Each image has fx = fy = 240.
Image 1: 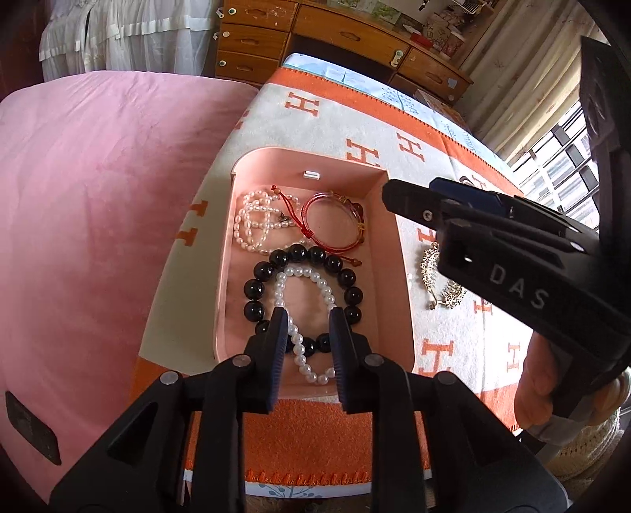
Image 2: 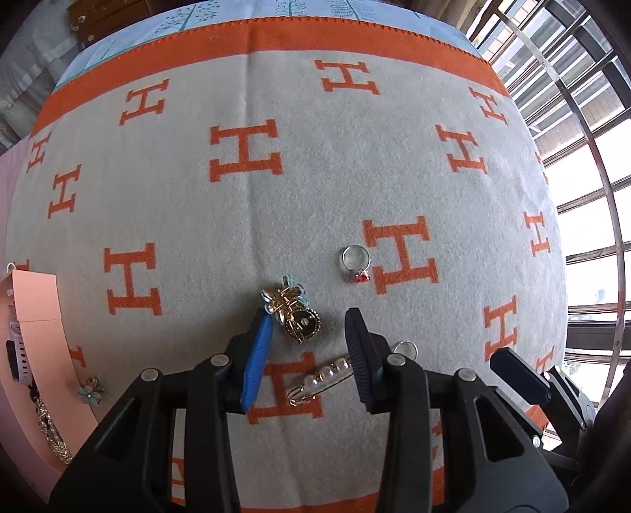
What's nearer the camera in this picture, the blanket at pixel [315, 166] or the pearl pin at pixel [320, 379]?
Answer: The pearl pin
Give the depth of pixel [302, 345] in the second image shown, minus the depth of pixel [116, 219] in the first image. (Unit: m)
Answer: -0.158 m
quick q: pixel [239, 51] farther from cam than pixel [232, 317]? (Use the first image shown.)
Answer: Yes
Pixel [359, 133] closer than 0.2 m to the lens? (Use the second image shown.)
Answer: Yes
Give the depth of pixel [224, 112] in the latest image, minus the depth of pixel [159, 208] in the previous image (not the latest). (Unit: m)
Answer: -0.169 m
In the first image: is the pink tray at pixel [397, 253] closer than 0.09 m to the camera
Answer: No
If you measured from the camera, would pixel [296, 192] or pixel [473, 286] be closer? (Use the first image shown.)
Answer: Pixel [473, 286]
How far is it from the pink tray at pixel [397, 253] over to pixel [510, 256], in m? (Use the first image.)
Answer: Around 0.129 m
